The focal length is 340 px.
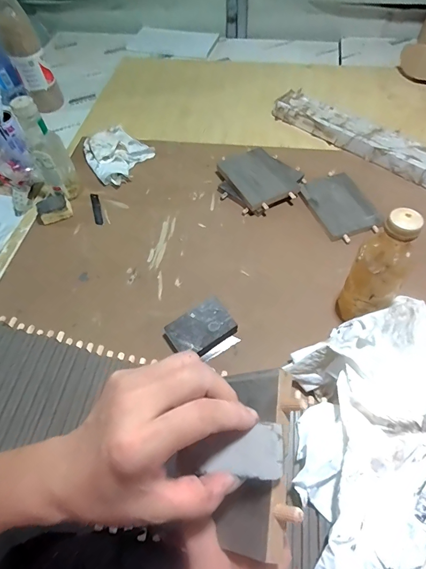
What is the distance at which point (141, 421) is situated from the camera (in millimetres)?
190

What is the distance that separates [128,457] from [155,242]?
535 millimetres

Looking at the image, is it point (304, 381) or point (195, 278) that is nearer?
point (304, 381)

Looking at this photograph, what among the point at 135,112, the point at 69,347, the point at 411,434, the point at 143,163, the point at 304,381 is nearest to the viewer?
the point at 411,434

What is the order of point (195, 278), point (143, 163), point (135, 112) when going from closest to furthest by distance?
point (195, 278)
point (143, 163)
point (135, 112)

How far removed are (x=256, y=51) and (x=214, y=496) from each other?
1.29m

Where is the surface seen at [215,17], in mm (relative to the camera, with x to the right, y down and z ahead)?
(10, -895, 1147)

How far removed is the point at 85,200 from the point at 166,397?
2.140 feet

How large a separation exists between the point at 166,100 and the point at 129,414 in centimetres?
96.6

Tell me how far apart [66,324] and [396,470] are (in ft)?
1.73

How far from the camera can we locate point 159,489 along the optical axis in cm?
19.6

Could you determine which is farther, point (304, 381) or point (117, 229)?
point (117, 229)

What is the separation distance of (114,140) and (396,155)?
2.128ft

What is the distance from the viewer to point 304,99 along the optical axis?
0.87 m

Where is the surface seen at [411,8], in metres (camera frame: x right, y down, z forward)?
(0.626, -0.869, 1.079)

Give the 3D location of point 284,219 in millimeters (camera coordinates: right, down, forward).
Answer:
(145, -131, 694)

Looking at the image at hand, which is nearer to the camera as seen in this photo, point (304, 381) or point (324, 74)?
point (304, 381)

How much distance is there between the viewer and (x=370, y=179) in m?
0.74

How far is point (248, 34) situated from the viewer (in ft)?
3.81

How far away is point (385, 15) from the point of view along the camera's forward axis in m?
1.10

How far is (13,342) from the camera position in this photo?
450mm

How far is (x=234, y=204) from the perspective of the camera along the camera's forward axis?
723 millimetres

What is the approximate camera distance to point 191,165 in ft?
2.60
